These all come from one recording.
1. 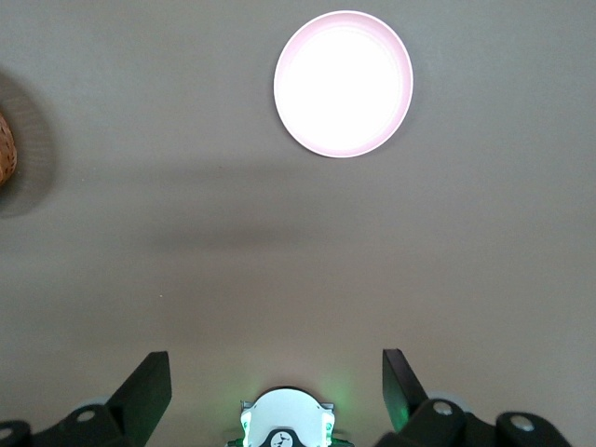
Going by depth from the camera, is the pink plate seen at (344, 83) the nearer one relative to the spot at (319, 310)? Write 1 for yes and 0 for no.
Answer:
1
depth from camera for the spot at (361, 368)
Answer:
Roughly 68.0 cm.
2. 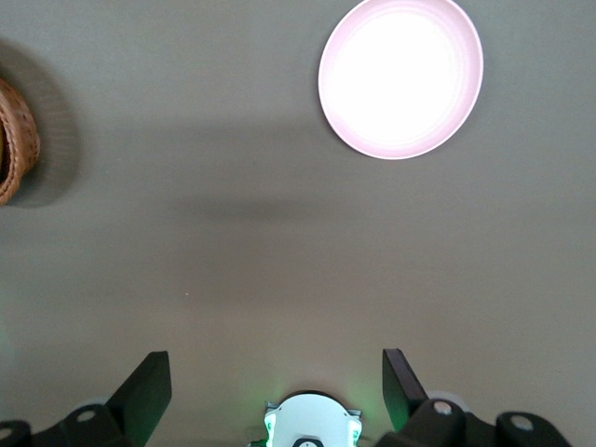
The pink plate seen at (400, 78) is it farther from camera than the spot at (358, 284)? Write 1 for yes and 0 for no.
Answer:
0
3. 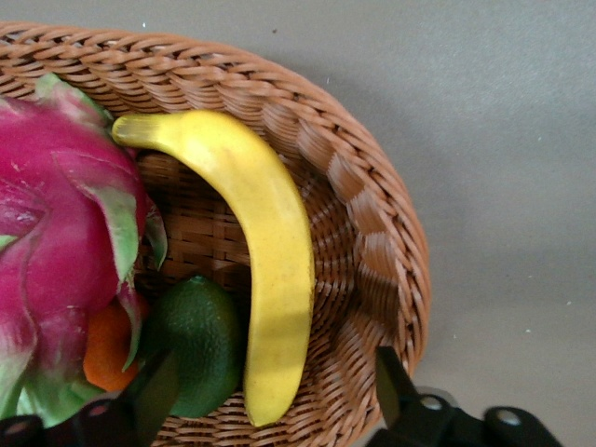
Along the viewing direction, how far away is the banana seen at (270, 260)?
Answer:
Roughly 18.9 cm.
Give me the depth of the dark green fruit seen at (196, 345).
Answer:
Roughly 19.8 cm.
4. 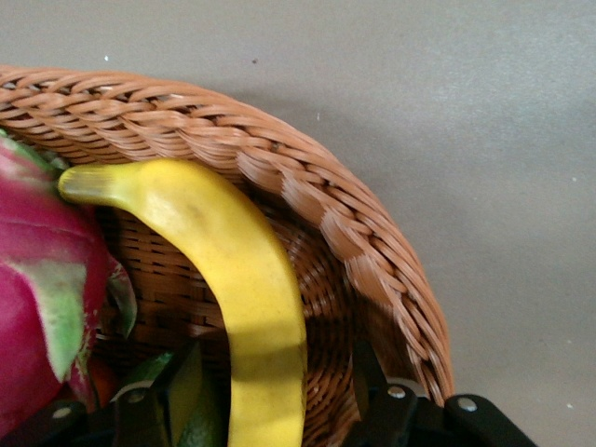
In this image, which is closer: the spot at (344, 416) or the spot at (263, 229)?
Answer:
The spot at (263, 229).
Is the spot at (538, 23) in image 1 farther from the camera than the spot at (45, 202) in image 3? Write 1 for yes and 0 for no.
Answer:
1
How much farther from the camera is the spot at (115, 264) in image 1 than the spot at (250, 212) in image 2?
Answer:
8.4 cm.
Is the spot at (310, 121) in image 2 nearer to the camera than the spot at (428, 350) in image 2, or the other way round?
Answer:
The spot at (310, 121) in image 2.
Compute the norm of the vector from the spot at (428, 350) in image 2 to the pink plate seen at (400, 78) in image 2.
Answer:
Roughly 43.9 cm.
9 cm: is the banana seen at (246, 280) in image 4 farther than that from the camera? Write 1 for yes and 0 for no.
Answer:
1
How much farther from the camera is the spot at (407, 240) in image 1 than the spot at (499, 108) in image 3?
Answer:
39.6 cm.
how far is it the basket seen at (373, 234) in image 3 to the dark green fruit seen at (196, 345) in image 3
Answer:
Roughly 11.4 cm.
